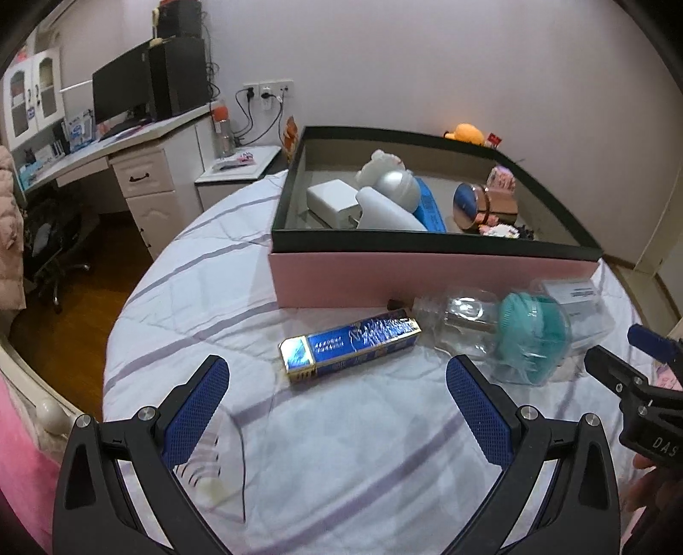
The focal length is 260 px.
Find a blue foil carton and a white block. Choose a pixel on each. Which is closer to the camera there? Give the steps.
Blue foil carton: pixel (350, 346), depth ≈ 13.5 cm
White block: pixel (330, 201), depth ≈ 21.3 cm
Compare the depths: 13.5 < 21.3
Closer to the camera: blue foil carton
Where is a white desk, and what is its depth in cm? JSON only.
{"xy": [127, 158], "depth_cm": 68.3}
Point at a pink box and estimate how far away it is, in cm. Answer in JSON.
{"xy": [427, 282], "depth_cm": 15.4}
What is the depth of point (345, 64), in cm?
88.4
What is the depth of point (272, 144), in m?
1.182
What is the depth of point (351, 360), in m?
0.134
